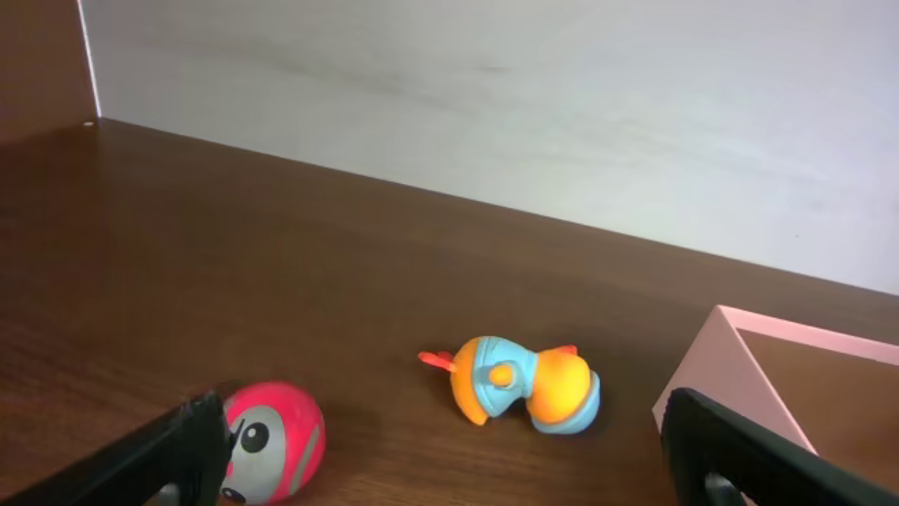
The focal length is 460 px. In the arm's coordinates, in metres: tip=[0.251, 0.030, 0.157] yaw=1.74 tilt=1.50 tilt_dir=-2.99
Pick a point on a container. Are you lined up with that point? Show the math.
Container: at (731, 368)
Where the gripper would land if it went straight down: below the picture
Gap right in the picture ≈ 0.189 m
Gap up in the picture ≈ 0.136 m
Picture right, in the arm's axes = (cos(yaw), sin(yaw)) = (cos(1.74), sin(1.74)) = (-0.168, 0.986)
Picture up, in the arm's axes = (-sin(yaw), cos(yaw)) = (-0.986, -0.168)
Move = gap right × picture right + gap up × picture up = 0.189 × (-0.168, 0.986) + 0.136 × (-0.986, -0.168) = (-0.166, 0.164) m
New position = tip + move = (0.251, 0.030) + (-0.166, 0.164) = (0.085, 0.194) m
Length of the move = √((-0.166)² + 0.164²) = 0.233 m
Lined up (within 0.02 m)? 0.233 ≥ 0.02, so no
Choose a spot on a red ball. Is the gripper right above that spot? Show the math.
Red ball: at (274, 439)
Where the gripper would land if it went straight down: below the picture
Gap right in the picture ≈ -0.060 m
Gap up in the picture ≈ 0.072 m
Picture right, in the arm's axes = (cos(yaw), sin(yaw)) = (cos(1.74), sin(1.74)) = (-0.168, 0.986)
Picture up, in the arm's axes = (-sin(yaw), cos(yaw)) = (-0.986, -0.168)
Move = gap right × picture right + gap up × picture up = -0.060 × (-0.168, 0.986) + 0.072 × (-0.986, -0.168) = (-0.061, -0.071) m
New position = tip + move = (0.251, 0.030) + (-0.061, -0.071) = (0.190, -0.041) m
Length of the move = √((-0.061)² + (-0.071)²) = 0.094 m
Lined up (within 0.02 m)? 0.094 ≥ 0.02, so no
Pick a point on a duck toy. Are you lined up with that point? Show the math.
Duck toy: at (520, 385)
Where the gripper would land if it went straight down: below the picture
Gap right in the picture ≈ 0.070 m
Gap up in the picture ≈ 0.141 m
Picture right, in the arm's axes = (cos(yaw), sin(yaw)) = (cos(1.74), sin(1.74)) = (-0.168, 0.986)
Picture up, in the arm's axes = (-sin(yaw), cos(yaw)) = (-0.986, -0.168)
Move = gap right × picture right + gap up × picture up = 0.070 × (-0.168, 0.986) + 0.141 × (-0.986, -0.168) = (-0.151, 0.045) m
New position = tip + move = (0.251, 0.030) + (-0.151, 0.045) = (0.100, 0.075) m
Length of the move = √((-0.151)² + 0.045²) = 0.158 m
Lined up (within 0.02 m)? 0.158 ≥ 0.02, so no
